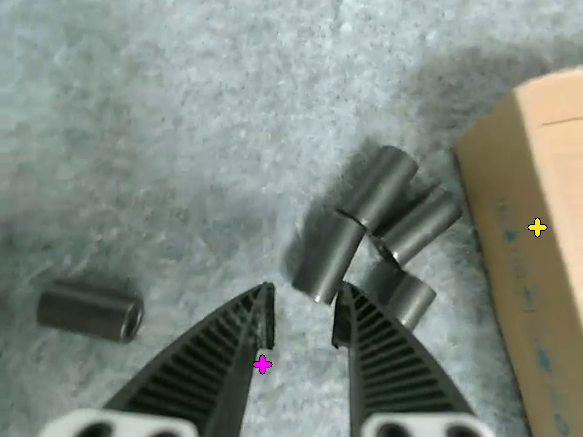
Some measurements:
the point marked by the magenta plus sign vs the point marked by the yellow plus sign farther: The point marked by the magenta plus sign.
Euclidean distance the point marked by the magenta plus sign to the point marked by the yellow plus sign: 11 cm.
